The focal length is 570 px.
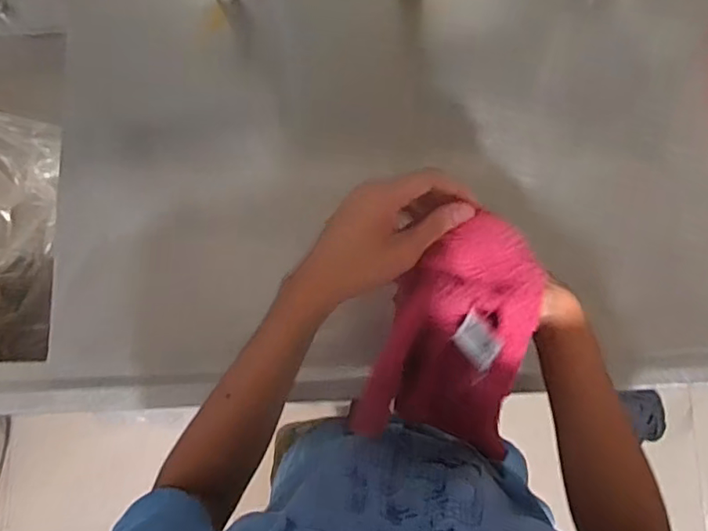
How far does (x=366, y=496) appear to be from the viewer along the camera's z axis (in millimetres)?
406

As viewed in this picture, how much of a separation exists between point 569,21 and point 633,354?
0.487 m

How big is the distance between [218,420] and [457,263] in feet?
0.760

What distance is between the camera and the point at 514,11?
31.97 inches

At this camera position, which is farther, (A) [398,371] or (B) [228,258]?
(B) [228,258]

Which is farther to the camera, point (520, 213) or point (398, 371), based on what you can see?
point (520, 213)

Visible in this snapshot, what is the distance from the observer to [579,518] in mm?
488

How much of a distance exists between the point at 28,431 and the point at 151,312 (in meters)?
1.064

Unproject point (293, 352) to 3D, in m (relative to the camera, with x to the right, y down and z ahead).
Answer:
(-0.048, 0.069, 0.452)

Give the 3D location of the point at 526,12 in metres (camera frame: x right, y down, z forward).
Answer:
(0.249, -0.364, 0.814)

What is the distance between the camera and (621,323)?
2.162ft

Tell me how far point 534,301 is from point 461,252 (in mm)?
62

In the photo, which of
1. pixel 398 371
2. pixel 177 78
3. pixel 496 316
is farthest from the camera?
pixel 177 78

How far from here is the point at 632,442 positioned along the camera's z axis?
1.531 ft

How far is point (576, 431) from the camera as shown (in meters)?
0.488

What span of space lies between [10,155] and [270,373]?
0.770 meters

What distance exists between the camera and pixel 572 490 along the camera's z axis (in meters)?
0.491

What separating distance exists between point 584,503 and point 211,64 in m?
0.693

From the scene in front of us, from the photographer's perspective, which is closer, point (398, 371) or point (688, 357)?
point (398, 371)

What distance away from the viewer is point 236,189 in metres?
0.695

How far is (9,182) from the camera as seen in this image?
957 mm

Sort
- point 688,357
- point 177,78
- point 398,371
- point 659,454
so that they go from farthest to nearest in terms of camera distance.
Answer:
point 659,454 > point 177,78 > point 688,357 > point 398,371

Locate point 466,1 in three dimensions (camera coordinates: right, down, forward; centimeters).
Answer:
(15.8, -37.2, 79.7)
